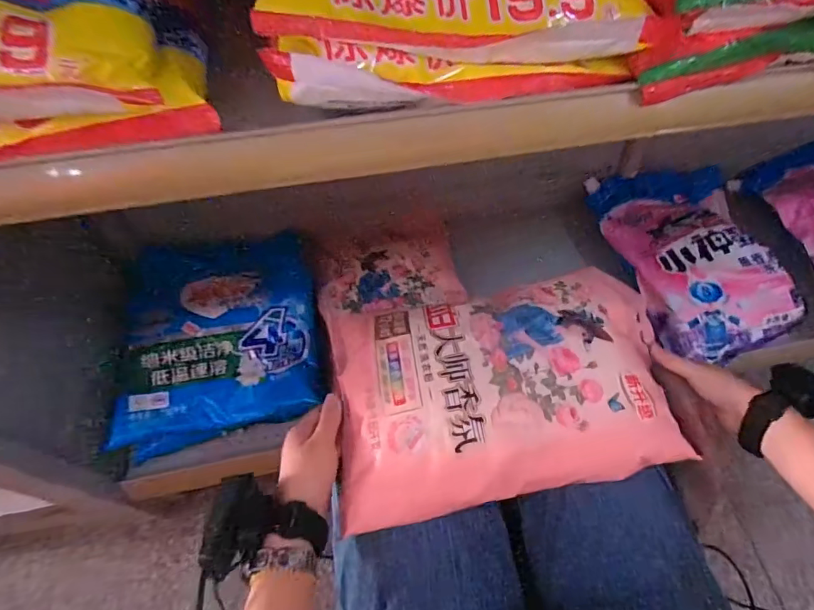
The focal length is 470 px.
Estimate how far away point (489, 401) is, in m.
0.442
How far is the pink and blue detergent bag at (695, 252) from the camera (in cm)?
83.7
